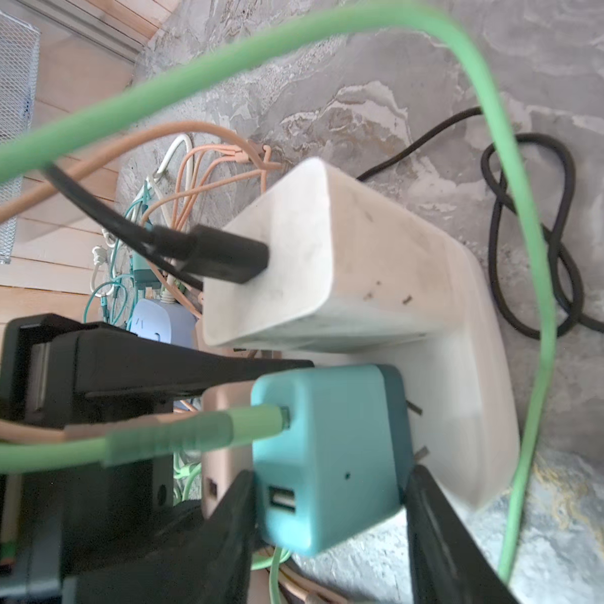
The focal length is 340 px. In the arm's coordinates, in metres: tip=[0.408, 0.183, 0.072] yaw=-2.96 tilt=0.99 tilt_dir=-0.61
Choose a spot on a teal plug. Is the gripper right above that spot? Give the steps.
Teal plug: pixel (323, 434)
Where the gripper would land: (430, 448)
Gap right in the image ≈ 0.011 m, ignoring height (the point only appears left of the landing spot because of the viewpoint)
Gap up in the image ≈ 0.016 m
Image right, in the arm's axes = (cos(yaw), sin(yaw)) = (cos(-2.96), sin(-2.96)) = (-0.984, -0.181)
Image up, in the arm's axes = (-sin(yaw), cos(yaw)) = (0.181, -0.984)
Move = gap right · image right + gap up · image up = 0.011 · (-0.984, -0.181) + 0.016 · (0.181, -0.984) = (-0.008, -0.018) m
Target = tip + move = (0.408, 0.183) + (-0.008, -0.018) = (0.400, 0.165) m
Length of the move = √((-0.008)² + (-0.018)²) = 0.01970 m
Lined up (within 0.02 m)? 0.01970 < 0.02, so yes
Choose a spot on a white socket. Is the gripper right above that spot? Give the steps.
White socket: pixel (465, 366)
Where the gripper would land: (430, 448)
Gap right in the image ≈ 0.031 m
Gap up in the image ≈ 0.031 m
Image right, in the arm's axes = (cos(yaw), sin(yaw)) = (cos(-2.96), sin(-2.96)) = (-0.984, -0.181)
Image up, in the arm's axes = (-sin(yaw), cos(yaw)) = (0.181, -0.984)
Move = gap right · image right + gap up · image up = 0.031 · (-0.984, -0.181) + 0.031 · (0.181, -0.984) = (-0.025, -0.036) m
Target = tip + move = (0.408, 0.183) + (-0.025, -0.036) = (0.383, 0.147) m
Length of the move = √((-0.025)² + (-0.036)²) = 0.044 m
Lined up (within 0.02 m)? 0.044 ≥ 0.02, so no
